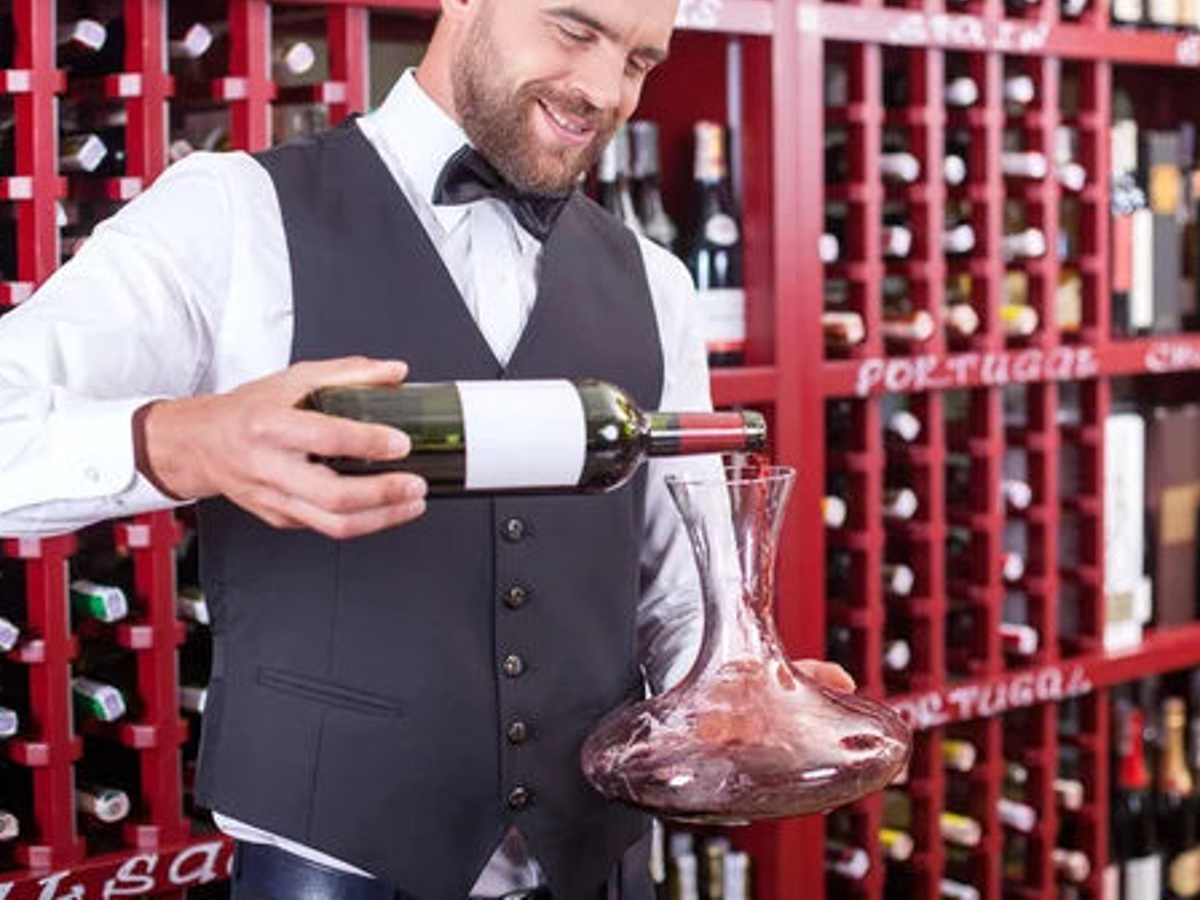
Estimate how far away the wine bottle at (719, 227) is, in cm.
292.0
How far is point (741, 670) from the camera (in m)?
1.44
